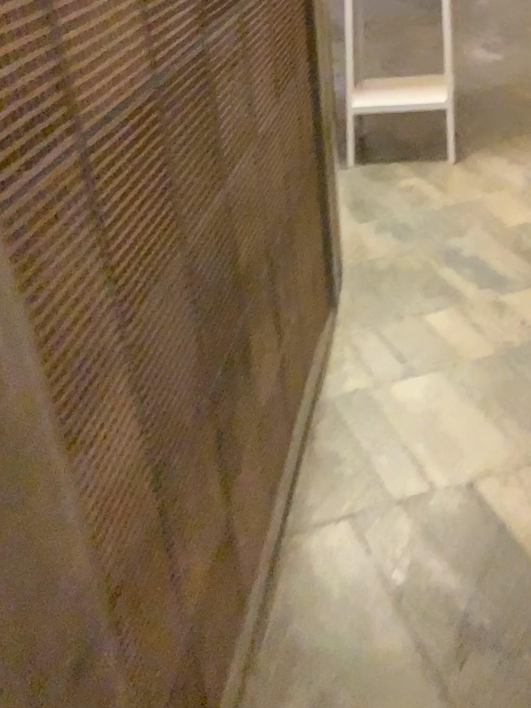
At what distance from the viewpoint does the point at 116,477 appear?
1.01m

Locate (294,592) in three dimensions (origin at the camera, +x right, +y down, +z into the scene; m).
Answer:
(0.06, 0.49, 1.74)

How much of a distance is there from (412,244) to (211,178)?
1.78 meters

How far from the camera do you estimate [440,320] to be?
260cm

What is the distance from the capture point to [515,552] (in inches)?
69.2

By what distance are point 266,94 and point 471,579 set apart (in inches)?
44.3

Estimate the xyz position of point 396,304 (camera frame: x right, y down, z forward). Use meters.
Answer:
(0.43, -0.16, 2.71)

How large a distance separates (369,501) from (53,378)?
4.01 feet

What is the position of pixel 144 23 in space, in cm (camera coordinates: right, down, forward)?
(-16, -43, 107)

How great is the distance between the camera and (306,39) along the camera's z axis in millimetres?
2308

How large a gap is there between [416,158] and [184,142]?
2.83 m

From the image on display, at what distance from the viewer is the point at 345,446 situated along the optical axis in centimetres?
212

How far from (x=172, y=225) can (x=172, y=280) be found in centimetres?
8

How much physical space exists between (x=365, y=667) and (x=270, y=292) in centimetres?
81

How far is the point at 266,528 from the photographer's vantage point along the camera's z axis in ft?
6.04

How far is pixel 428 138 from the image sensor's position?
13.4 ft

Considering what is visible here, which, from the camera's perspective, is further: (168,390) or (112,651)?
(168,390)

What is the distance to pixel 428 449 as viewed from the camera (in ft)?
6.82

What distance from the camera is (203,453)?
1414 mm

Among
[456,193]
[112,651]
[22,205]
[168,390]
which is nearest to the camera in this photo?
[22,205]

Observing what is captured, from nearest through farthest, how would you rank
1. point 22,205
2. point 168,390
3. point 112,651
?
point 22,205 < point 112,651 < point 168,390

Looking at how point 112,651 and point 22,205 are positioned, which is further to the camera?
point 112,651
